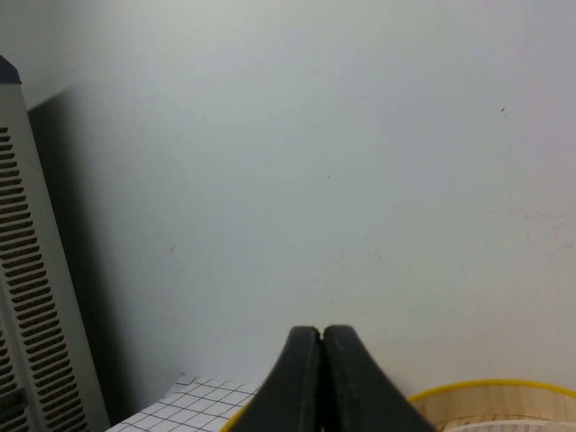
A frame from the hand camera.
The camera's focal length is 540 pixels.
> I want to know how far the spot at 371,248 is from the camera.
28.4 in
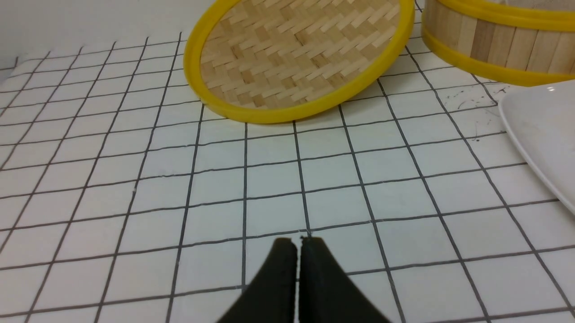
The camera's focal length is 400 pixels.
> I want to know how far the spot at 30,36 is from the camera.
21.5 in
